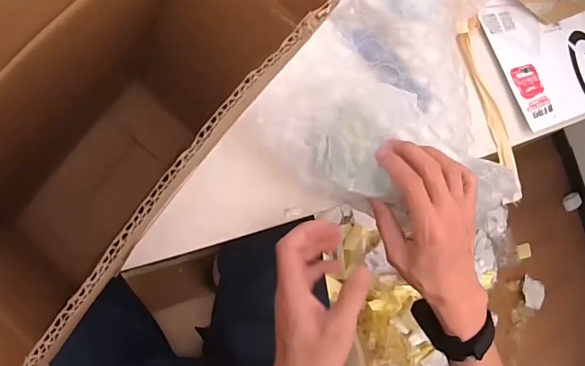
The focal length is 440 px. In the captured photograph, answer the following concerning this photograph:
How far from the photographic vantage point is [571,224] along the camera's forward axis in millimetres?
1514

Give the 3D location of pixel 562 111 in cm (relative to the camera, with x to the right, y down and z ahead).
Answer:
(42.4, -10.7, 59.3)

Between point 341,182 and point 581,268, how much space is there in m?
1.55

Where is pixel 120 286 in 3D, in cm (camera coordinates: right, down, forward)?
(-27.4, 16.7, 65.1)

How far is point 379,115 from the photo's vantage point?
0.43 meters

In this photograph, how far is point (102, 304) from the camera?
60.6 cm

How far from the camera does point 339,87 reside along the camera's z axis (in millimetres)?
424

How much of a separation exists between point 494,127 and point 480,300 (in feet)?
0.88

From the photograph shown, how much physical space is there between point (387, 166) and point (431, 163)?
0.04 m

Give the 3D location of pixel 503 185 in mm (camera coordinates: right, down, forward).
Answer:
(231, 6, 447)

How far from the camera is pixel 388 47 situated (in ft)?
1.63

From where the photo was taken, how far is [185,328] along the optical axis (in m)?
0.67

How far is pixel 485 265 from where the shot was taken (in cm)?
117.7

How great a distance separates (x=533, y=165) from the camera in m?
1.55

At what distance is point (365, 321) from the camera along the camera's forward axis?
3.821 feet
